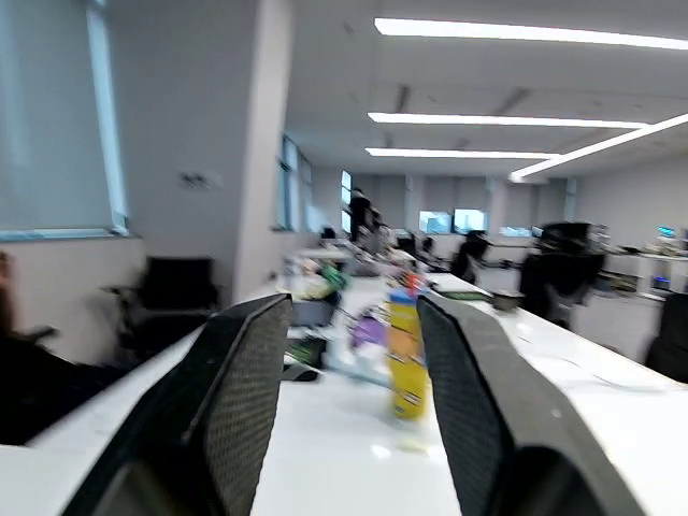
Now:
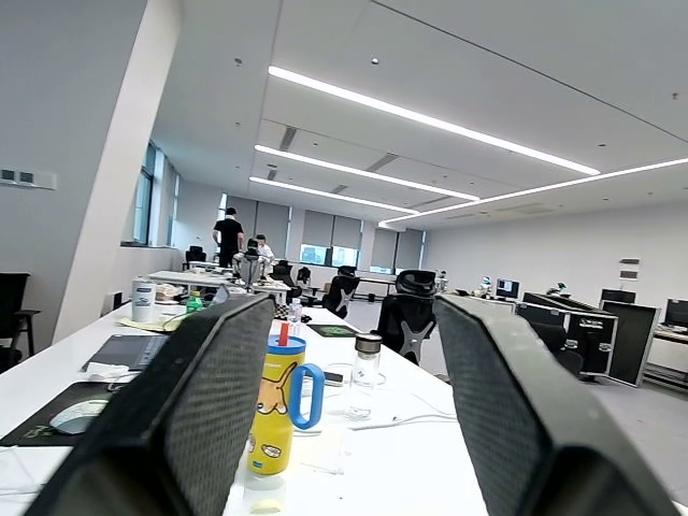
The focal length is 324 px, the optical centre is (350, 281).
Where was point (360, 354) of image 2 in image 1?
[498, 312]
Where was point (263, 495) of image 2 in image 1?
[405, 435]
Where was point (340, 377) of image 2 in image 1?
hidden
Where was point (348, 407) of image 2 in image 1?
hidden
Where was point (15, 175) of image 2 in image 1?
[192, 181]
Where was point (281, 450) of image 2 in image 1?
[419, 398]
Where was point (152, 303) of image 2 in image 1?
[299, 276]
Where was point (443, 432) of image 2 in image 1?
[607, 401]
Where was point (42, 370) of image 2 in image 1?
hidden
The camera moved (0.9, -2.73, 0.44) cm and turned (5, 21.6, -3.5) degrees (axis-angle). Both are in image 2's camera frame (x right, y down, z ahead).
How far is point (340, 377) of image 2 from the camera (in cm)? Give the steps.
Same point in image 1: hidden, so can't triangulate
Depth by eye ≈ 96.7 cm
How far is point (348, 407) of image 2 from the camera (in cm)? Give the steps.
Same point in image 1: hidden, so can't triangulate
Depth by eye ≈ 76.3 cm
